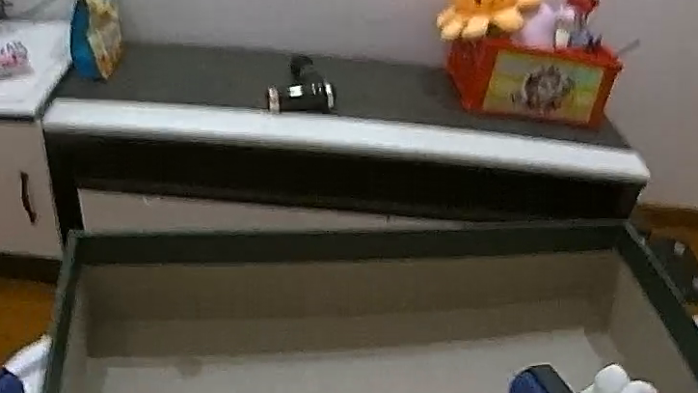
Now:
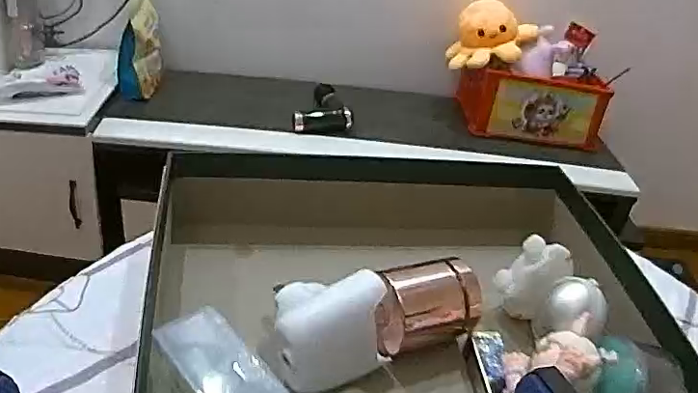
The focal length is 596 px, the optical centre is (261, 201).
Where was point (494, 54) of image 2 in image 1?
[492, 23]
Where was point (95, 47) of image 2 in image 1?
[48, 19]
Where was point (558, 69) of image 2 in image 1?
[561, 38]
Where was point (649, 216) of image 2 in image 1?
[653, 194]
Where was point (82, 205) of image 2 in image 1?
[36, 198]
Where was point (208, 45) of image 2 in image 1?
[172, 13]
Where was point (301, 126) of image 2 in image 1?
[276, 105]
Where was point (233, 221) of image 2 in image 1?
[174, 320]
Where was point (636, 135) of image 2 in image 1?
[639, 108]
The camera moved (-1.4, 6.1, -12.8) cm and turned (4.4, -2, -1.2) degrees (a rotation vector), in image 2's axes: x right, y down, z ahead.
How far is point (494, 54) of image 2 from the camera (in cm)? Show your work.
In image 1: (492, 23)
Lens distortion: too large to triangulate
Depth ~ 116.7 cm
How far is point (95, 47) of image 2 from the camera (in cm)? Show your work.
In image 1: (48, 19)
Lens distortion: too large to triangulate
Depth ~ 141.9 cm
